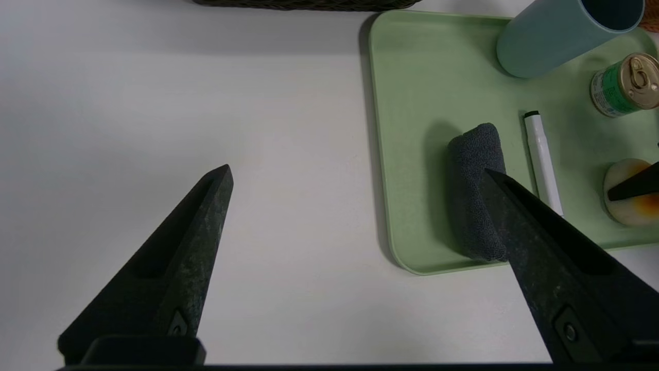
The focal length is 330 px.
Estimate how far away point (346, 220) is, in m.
0.312
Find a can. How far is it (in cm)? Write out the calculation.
Position in the image: (616, 90)
Opposite edges: (620, 60), (632, 113)
Size in the image = √((632 − 620)² + (113 − 60)²) = 54 px
True size ≈ 6.0 cm
Distance from the camera = focal length × true size / size in the image = 330 × 6.0 / 54 = 36.7 cm
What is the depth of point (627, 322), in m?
0.063
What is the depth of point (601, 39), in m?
0.286
